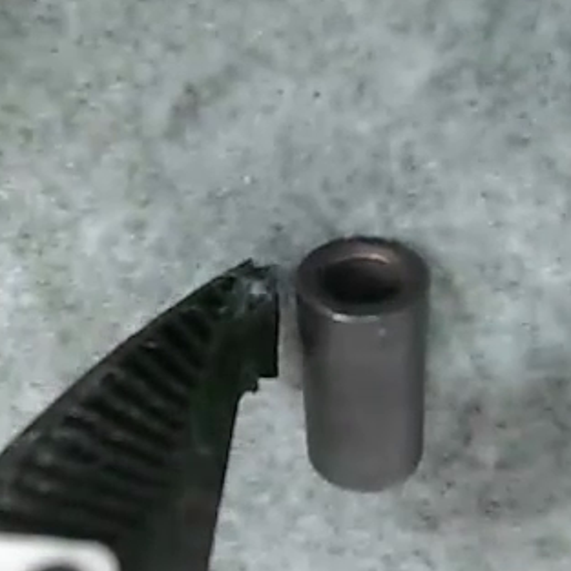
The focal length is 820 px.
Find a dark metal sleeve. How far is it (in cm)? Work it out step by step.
Pixel: (362, 287)
Endpoints: (303, 363), (424, 363)
Apparent span = 424 - 303 = 121 px
Real span ≈ 1.7 cm
Distance from the camera = focal length × real span / apparent span = 820 × 1.7 / 121 = 11.5 cm
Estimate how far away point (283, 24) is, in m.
0.10
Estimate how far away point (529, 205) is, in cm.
10.9
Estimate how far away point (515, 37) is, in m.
0.10
